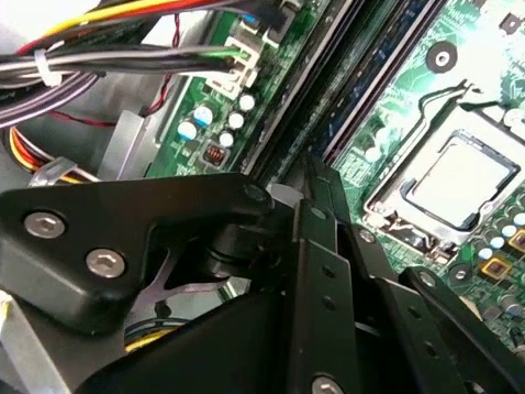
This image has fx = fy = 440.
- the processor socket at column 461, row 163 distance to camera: 0.18 meters
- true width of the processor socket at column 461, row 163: 0.07 meters
